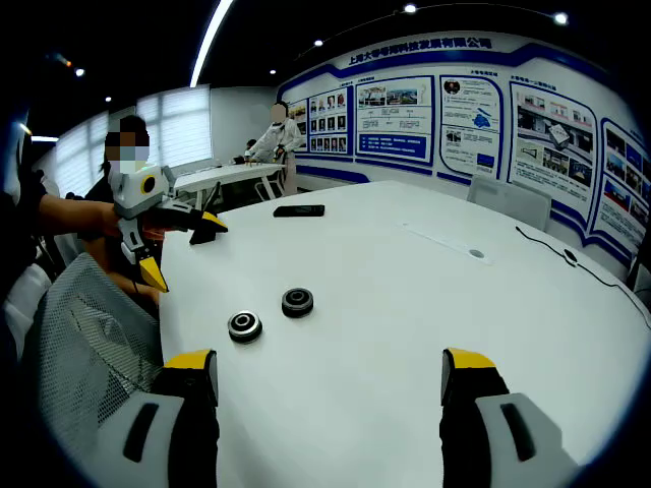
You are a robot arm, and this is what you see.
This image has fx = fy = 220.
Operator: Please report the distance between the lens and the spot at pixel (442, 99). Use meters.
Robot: roughly 1.552m
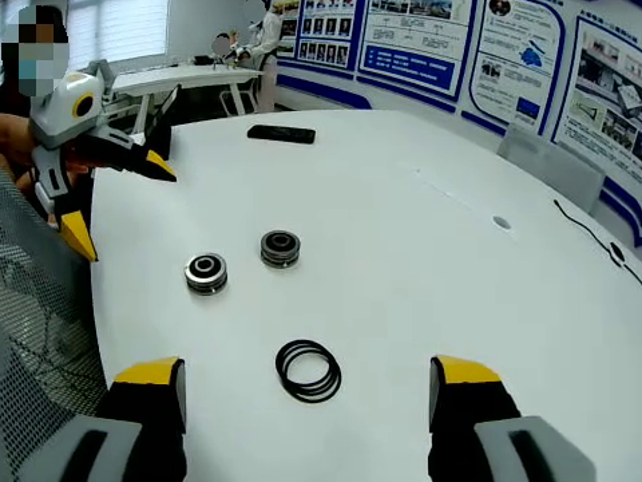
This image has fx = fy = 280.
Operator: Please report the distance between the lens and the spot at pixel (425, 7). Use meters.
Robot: roughly 1.681m
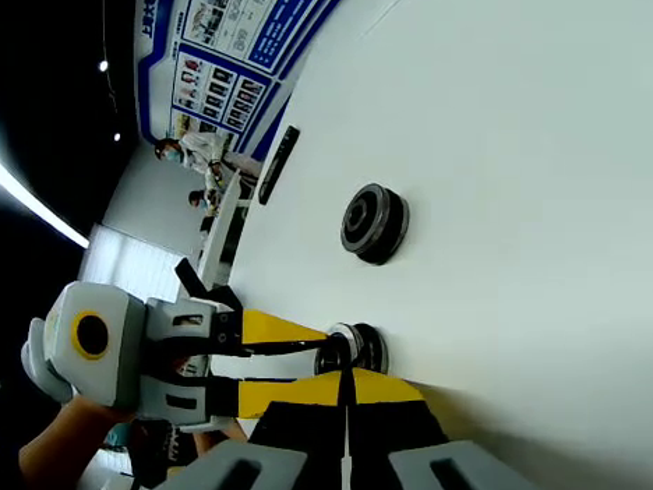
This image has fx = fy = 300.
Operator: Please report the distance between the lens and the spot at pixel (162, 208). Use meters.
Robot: roughly 3.846m
